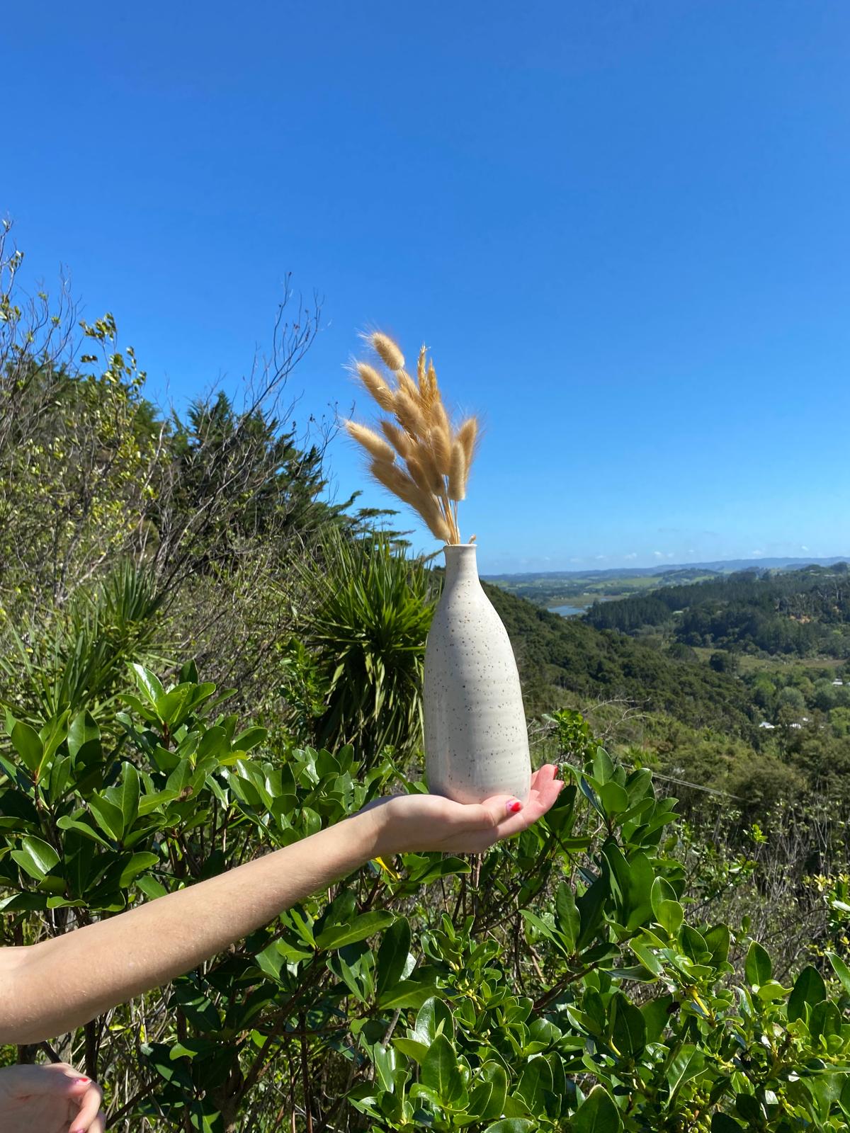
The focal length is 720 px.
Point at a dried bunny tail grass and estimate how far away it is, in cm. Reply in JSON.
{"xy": [413, 498], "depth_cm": 71.4}
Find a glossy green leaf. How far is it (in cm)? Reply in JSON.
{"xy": [394, 954], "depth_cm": 64.4}
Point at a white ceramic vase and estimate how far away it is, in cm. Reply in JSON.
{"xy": [473, 695], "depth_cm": 67.8}
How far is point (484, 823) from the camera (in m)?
0.631
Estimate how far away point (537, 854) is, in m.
0.828
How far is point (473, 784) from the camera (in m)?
0.671
